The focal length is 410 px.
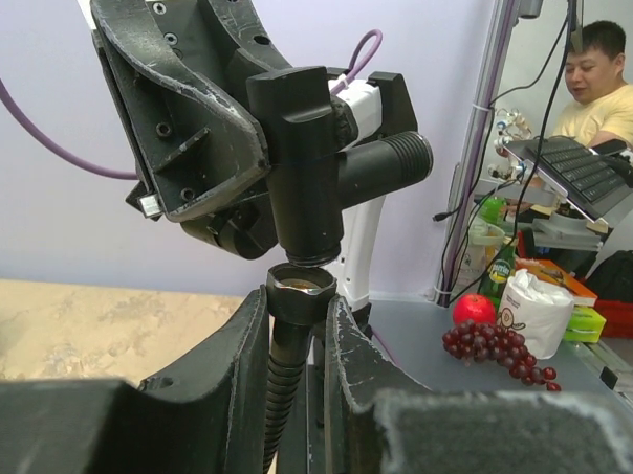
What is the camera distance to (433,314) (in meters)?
0.848

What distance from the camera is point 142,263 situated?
0.877m

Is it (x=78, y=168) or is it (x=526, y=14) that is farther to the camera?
(x=78, y=168)

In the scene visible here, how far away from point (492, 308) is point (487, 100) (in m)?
0.385

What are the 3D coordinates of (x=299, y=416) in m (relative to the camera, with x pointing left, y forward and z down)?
(0.024, 0.565, 0.250)

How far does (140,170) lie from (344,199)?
106mm

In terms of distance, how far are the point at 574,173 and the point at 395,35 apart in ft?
1.250

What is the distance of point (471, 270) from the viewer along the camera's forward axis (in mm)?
895

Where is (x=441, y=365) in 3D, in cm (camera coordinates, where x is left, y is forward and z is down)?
(-21.3, 69.0, 21.9)

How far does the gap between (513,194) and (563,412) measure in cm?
88.2

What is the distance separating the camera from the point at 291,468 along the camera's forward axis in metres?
0.489

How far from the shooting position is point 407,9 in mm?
705

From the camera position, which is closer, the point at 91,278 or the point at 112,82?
the point at 112,82

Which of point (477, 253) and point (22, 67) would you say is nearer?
point (22, 67)

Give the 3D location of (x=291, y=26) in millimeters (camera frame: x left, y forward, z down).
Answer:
(43, 714, -371)

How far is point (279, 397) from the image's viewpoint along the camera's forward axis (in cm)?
14.7

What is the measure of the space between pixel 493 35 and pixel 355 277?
1.681ft

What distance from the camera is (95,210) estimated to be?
2.737ft

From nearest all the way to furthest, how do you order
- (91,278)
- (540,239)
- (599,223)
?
(599,223), (91,278), (540,239)

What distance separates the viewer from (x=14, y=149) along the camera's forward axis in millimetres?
789

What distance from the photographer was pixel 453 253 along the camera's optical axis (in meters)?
0.854

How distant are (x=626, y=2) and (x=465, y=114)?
1.506 meters

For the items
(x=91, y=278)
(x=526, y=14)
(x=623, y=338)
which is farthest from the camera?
(x=623, y=338)
